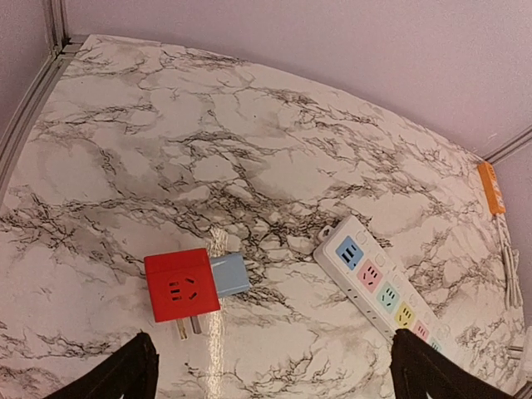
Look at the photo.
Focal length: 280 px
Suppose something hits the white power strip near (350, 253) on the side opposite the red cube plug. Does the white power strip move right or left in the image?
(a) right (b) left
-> (b)
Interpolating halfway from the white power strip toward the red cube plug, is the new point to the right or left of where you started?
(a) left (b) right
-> (a)
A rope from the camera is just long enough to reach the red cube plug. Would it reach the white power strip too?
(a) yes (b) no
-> (b)
